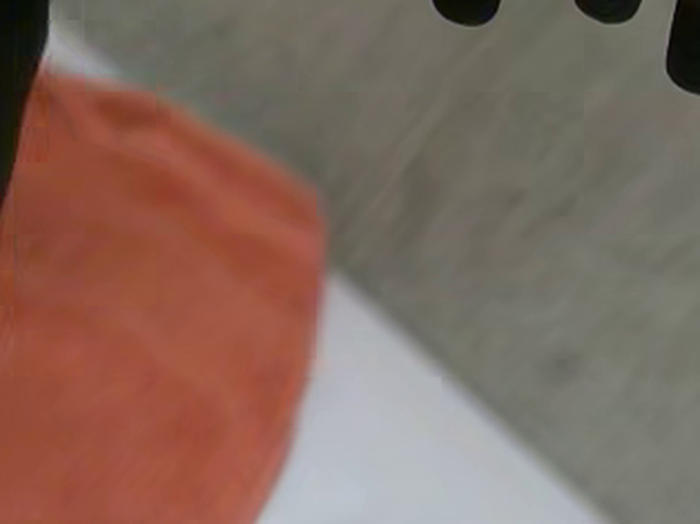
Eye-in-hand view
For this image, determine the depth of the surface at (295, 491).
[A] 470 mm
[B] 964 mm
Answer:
A
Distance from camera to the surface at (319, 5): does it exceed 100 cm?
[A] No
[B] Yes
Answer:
A
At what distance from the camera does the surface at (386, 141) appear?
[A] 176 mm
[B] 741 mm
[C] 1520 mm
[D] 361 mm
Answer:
B
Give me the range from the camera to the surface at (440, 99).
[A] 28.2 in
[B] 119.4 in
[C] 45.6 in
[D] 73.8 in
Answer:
A
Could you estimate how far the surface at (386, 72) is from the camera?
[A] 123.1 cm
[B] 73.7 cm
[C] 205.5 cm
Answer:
B
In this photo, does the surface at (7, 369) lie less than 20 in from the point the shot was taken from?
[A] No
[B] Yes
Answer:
B
